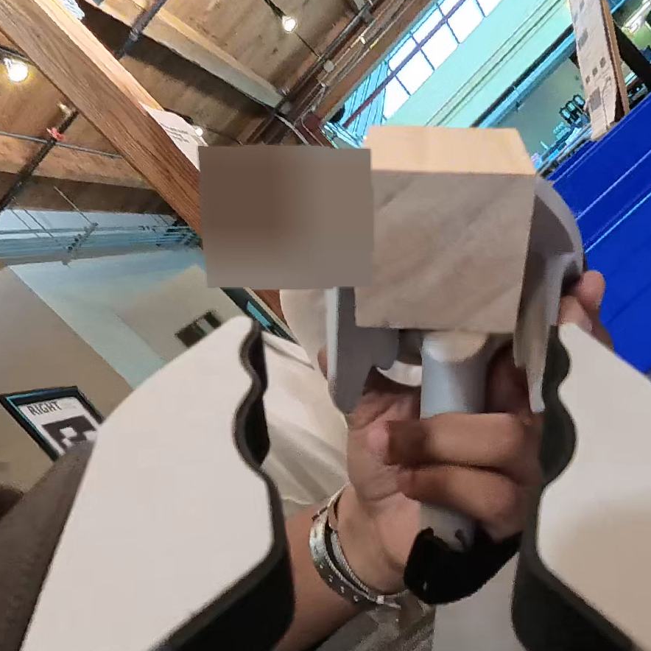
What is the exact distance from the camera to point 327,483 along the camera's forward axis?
1.260m

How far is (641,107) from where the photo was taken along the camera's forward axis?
2.452 feet

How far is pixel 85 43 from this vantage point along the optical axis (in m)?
2.167

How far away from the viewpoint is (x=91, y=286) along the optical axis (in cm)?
499.5

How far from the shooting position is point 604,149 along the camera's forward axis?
757 millimetres
